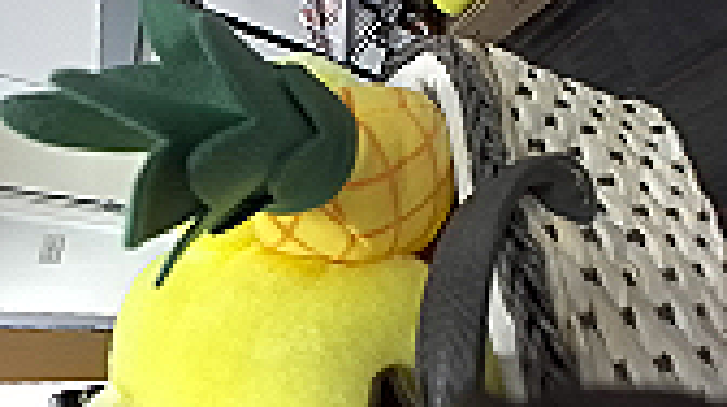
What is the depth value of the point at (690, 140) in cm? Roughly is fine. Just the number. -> 78
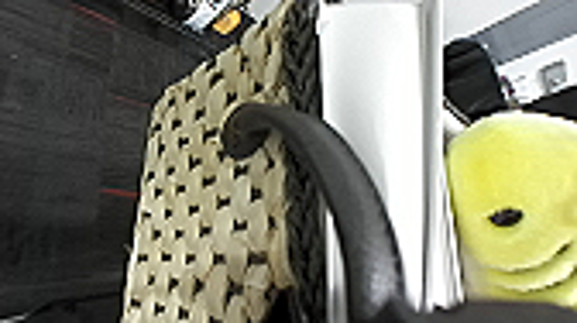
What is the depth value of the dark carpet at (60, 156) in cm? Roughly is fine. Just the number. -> 82
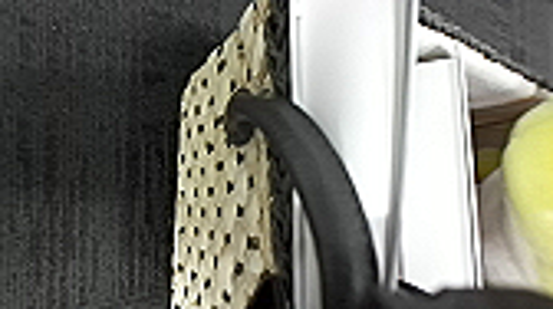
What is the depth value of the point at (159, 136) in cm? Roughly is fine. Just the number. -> 30
